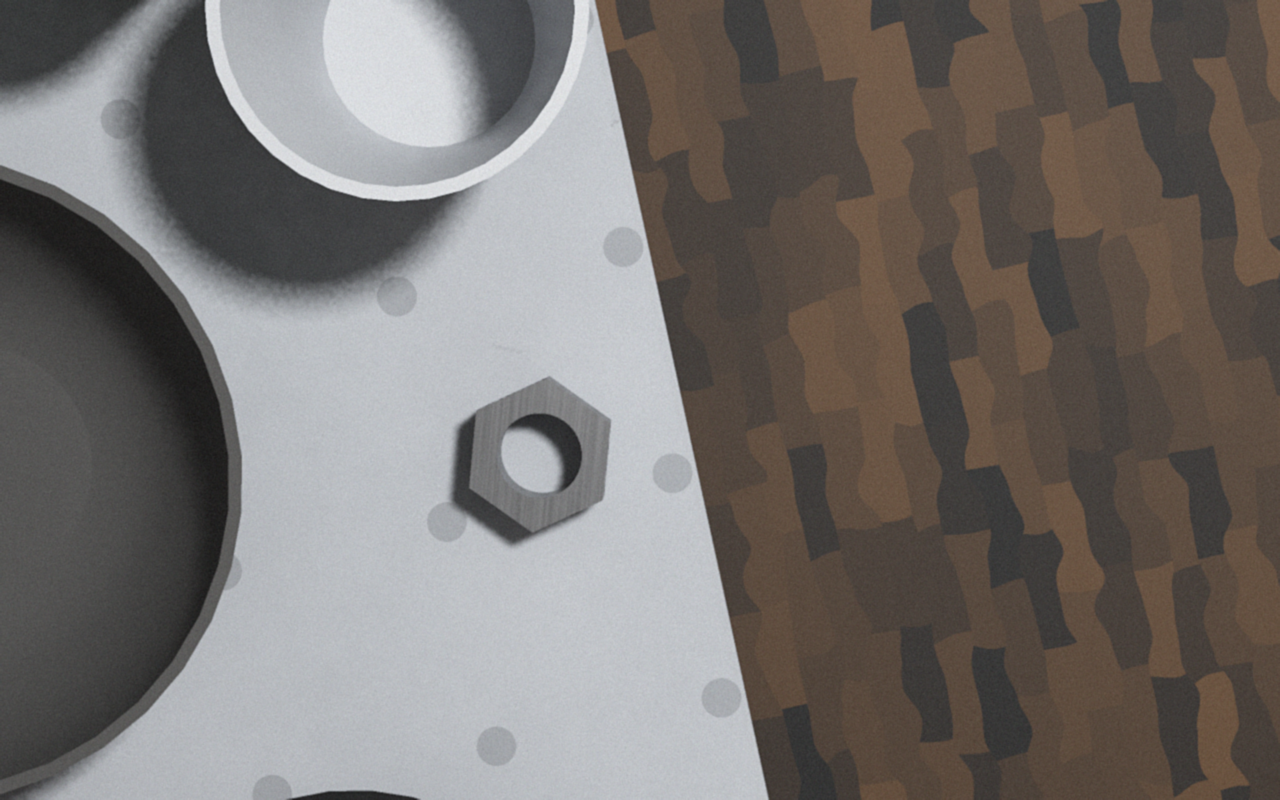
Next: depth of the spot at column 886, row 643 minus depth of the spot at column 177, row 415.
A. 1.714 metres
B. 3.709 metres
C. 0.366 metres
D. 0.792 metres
D
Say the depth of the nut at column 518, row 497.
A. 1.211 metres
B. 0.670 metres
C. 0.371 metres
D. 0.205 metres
B
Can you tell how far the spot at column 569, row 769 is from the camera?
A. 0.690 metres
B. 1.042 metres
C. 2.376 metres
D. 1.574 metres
A
